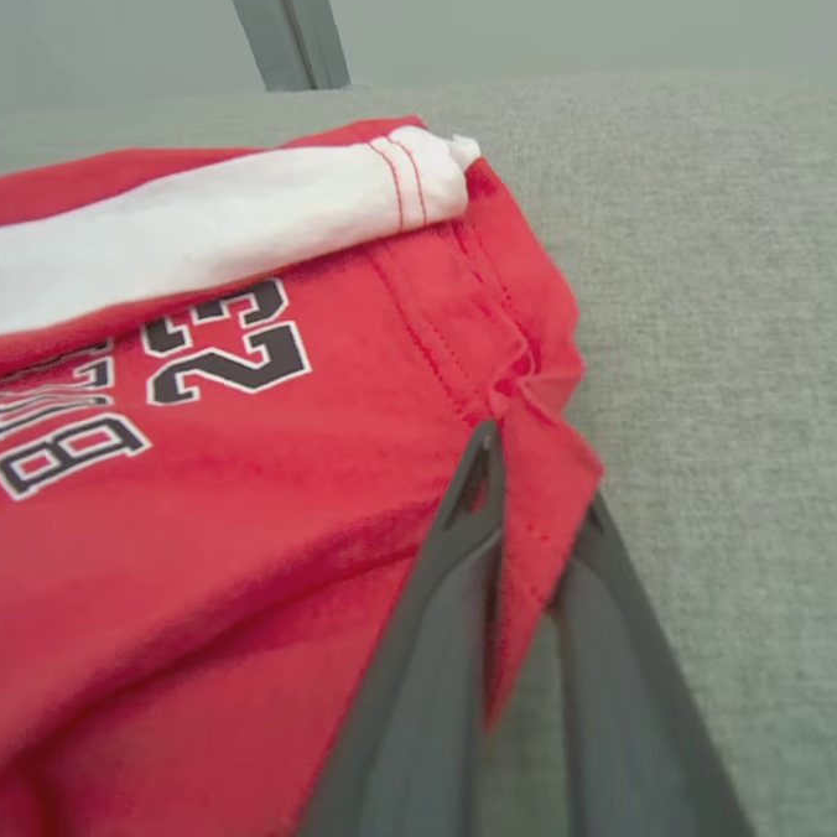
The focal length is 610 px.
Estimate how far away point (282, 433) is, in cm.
11.4
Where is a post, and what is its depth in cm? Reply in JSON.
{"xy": [285, 15], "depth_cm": 48.6}
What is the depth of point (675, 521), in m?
0.107
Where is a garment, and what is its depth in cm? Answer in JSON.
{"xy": [81, 440], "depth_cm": 11.3}
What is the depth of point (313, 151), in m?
0.149
